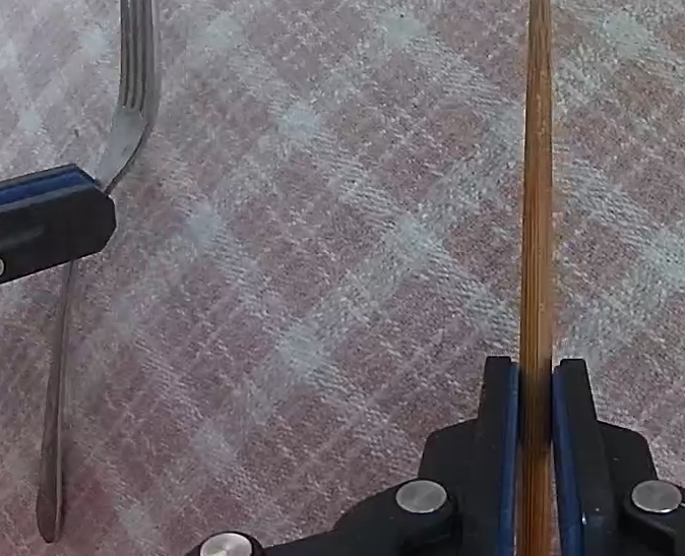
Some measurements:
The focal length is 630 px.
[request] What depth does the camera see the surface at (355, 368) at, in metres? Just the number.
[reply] 0.156
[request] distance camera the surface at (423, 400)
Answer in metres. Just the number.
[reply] 0.148
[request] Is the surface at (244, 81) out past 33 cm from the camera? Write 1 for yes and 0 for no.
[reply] 0
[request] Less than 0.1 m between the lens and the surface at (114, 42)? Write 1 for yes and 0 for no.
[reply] 0
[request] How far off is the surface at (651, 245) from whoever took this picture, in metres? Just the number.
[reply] 0.133
